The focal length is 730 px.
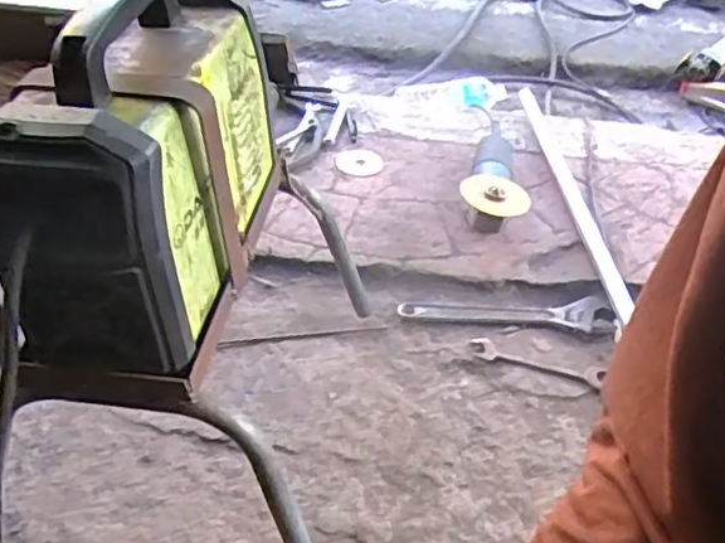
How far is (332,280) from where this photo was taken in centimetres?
101.1

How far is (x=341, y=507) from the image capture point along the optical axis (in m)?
0.751

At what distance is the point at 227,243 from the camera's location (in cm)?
62.3

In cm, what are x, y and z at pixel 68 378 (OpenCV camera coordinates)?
(-22.0, 8.0, 56.0)

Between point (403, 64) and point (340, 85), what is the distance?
0.175 meters

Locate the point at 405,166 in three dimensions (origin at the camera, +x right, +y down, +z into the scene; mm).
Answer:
(72, -174, 1201)

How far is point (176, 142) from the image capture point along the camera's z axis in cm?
49.6

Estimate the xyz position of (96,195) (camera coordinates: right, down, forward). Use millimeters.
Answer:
(-162, -46, 450)

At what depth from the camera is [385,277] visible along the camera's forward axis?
1.005 metres

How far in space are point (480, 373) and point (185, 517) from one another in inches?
14.70

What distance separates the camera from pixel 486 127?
131.0cm

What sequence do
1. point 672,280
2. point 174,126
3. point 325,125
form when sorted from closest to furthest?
point 672,280
point 174,126
point 325,125

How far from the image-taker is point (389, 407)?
0.853 metres

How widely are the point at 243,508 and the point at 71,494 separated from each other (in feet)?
0.573

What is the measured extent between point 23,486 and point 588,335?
0.678 m

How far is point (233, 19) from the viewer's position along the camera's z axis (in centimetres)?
60.3

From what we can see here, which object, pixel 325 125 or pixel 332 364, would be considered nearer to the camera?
pixel 332 364

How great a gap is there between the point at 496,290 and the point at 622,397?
2.126 ft

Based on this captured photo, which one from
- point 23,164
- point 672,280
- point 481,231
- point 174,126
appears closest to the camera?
point 672,280

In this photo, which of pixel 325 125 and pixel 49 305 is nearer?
pixel 49 305

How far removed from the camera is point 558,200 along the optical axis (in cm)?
115.9

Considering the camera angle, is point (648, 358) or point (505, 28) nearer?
point (648, 358)

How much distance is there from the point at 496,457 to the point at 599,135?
29.60 inches
